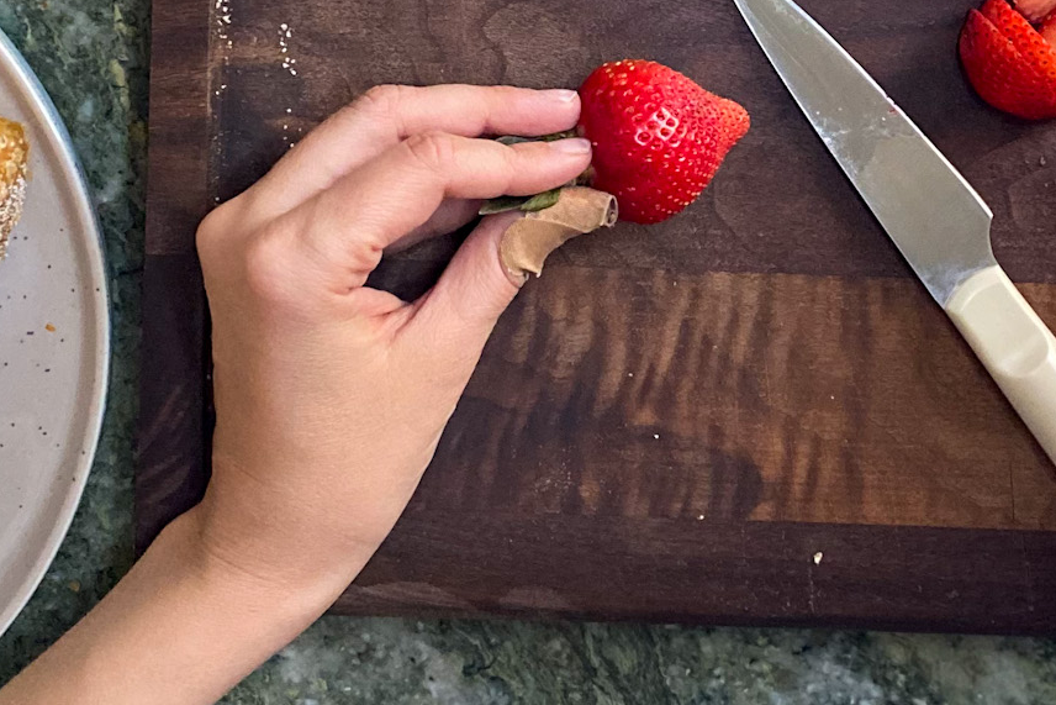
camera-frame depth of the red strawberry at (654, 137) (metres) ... 0.55
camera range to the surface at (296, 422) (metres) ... 0.54
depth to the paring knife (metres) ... 0.57
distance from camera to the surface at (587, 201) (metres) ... 0.55
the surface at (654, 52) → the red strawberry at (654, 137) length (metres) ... 0.04
